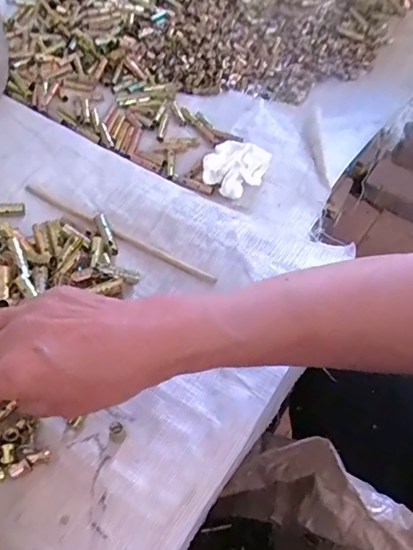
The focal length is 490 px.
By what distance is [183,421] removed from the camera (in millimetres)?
340

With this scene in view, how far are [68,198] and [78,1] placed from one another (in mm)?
376

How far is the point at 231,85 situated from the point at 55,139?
0.756ft

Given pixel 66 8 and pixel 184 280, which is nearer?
pixel 184 280

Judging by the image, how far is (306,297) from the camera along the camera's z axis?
27.7 cm

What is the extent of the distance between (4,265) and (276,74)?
1.489 feet

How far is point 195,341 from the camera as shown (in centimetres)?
27.7

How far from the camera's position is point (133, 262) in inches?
17.26

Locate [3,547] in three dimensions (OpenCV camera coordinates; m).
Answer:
(-0.123, 0.165, 0.287)

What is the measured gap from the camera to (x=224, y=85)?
2.005ft

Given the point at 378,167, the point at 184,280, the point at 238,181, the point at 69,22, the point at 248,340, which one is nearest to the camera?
the point at 248,340

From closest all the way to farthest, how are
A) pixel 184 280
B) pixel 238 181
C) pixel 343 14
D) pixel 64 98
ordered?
pixel 184 280 < pixel 238 181 < pixel 64 98 < pixel 343 14

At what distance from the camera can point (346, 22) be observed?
2.399ft

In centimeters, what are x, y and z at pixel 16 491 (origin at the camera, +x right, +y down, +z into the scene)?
(-12.2, 13.9, 30.6)

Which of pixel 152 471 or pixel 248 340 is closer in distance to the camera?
pixel 248 340

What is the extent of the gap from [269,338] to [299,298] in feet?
0.09

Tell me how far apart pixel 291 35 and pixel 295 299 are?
55.1cm

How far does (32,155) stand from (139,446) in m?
0.33

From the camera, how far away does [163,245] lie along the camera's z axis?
0.44 metres

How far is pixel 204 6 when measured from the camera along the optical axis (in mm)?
720

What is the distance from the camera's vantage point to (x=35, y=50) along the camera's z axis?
0.64m

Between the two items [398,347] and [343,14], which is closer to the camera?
[398,347]

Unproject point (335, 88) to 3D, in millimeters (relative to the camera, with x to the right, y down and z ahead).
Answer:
(165, -239, 635)
